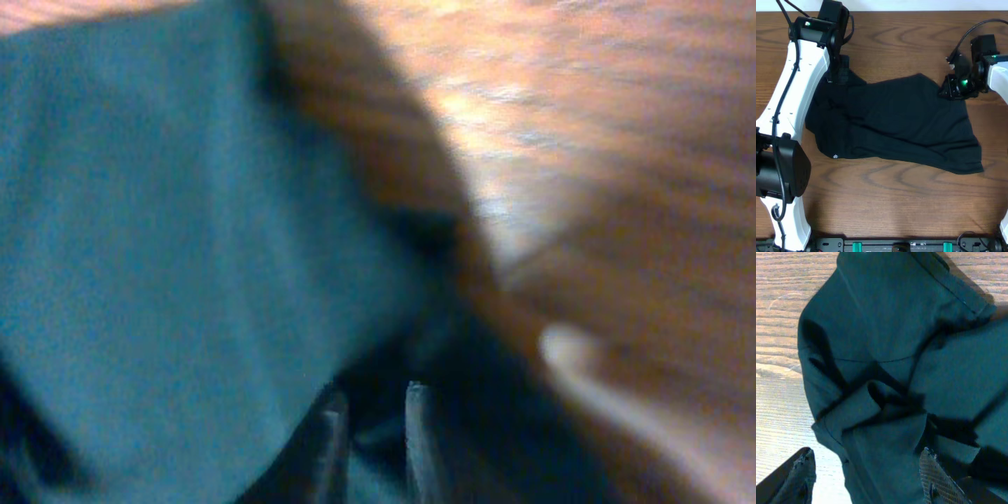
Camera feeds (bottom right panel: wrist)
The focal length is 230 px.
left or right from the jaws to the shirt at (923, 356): right
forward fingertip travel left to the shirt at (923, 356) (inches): 6
